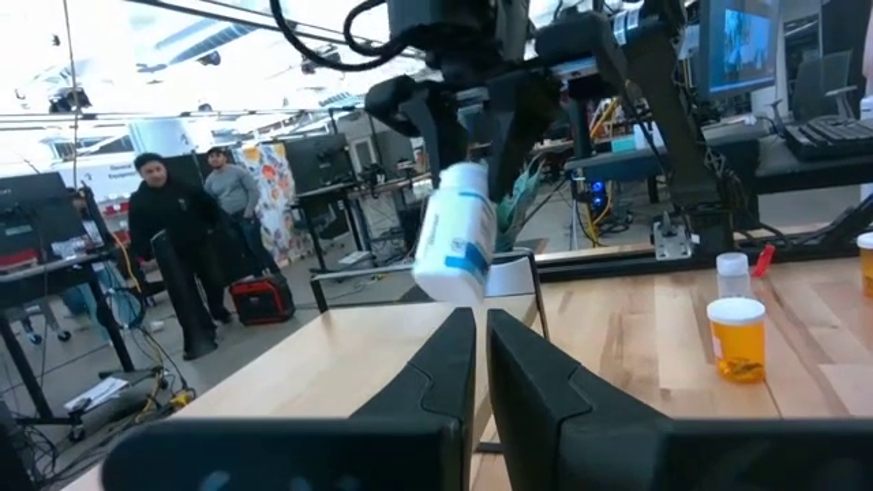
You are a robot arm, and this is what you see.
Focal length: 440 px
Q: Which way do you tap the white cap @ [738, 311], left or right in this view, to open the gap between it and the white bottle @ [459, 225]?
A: right
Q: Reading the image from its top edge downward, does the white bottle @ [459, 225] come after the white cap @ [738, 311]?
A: no
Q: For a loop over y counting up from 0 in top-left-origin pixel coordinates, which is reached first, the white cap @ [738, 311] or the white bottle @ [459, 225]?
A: the white bottle
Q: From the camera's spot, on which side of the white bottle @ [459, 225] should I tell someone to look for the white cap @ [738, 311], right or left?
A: right
